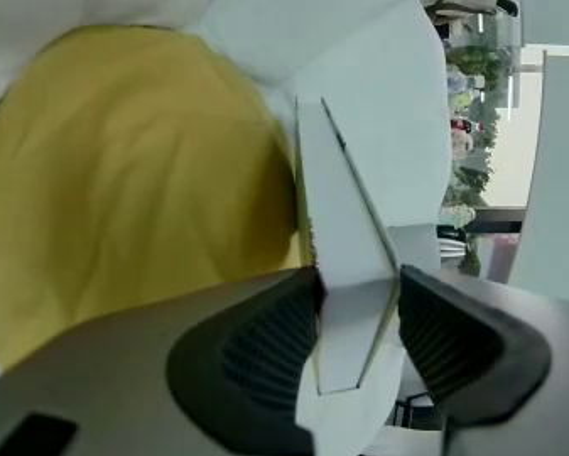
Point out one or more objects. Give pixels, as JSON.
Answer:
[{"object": "yellow cushion", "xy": [105, 169]}]

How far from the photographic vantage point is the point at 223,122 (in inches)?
6.62

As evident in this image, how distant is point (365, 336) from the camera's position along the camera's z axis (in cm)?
11.9

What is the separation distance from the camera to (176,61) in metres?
0.148

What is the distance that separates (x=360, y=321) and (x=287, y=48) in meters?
0.283

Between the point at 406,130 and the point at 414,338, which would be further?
the point at 406,130

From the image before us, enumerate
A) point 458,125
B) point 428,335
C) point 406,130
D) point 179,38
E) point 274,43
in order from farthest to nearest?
1. point 458,125
2. point 406,130
3. point 274,43
4. point 179,38
5. point 428,335

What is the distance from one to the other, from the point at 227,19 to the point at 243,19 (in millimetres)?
18

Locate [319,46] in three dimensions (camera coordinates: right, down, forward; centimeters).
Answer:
(3.4, -22.6, 26.6)

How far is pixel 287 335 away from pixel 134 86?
146 mm

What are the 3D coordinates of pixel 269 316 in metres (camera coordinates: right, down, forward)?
(-0.005, 0.026, 0.080)

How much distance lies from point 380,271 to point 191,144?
0.129 metres

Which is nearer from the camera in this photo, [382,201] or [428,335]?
[428,335]

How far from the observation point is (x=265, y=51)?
23.9cm

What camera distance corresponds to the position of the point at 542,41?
1.367 ft

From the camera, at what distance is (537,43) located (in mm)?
431

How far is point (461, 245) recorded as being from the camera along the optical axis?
1.020 metres

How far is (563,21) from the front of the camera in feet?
1.073
